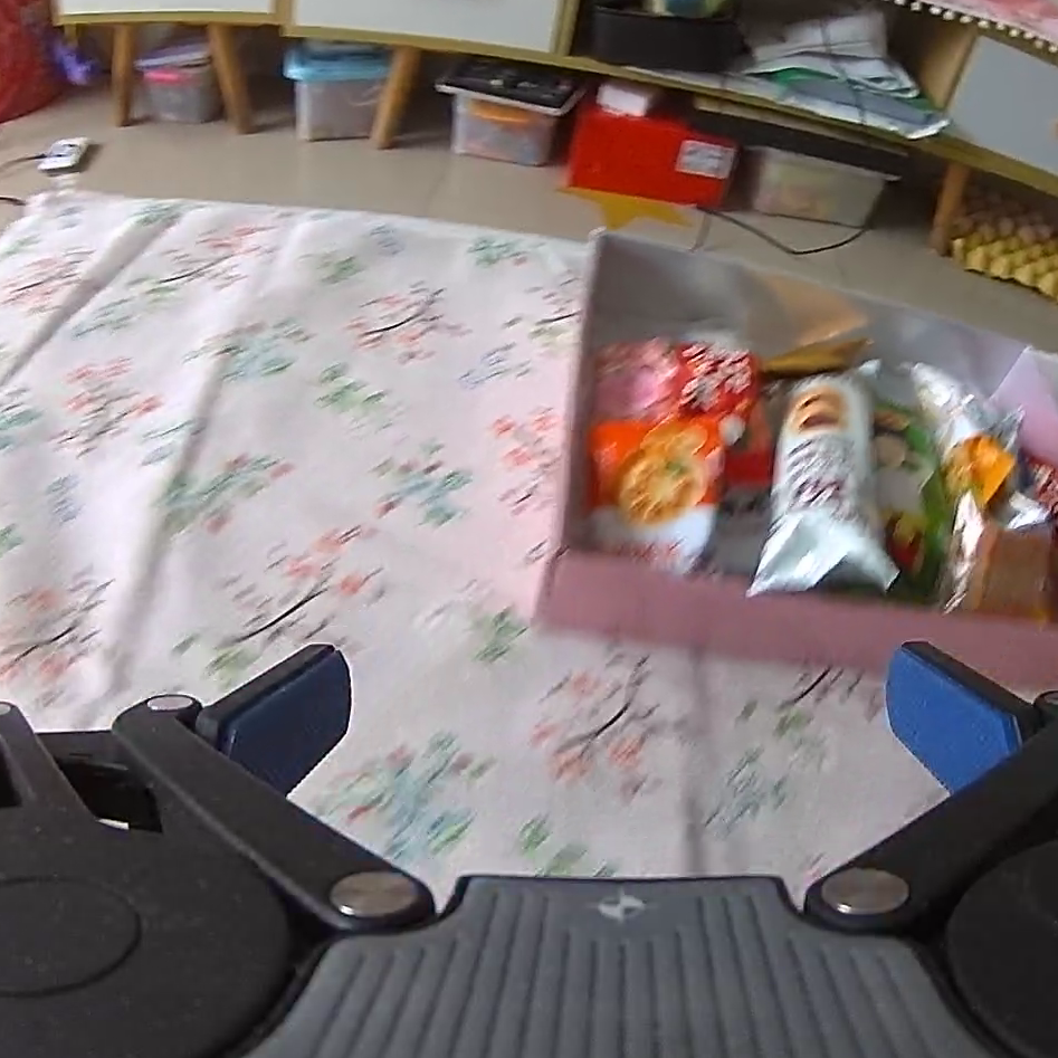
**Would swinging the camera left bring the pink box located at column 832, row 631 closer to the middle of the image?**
No

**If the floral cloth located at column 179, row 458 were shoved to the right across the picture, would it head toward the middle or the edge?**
The middle

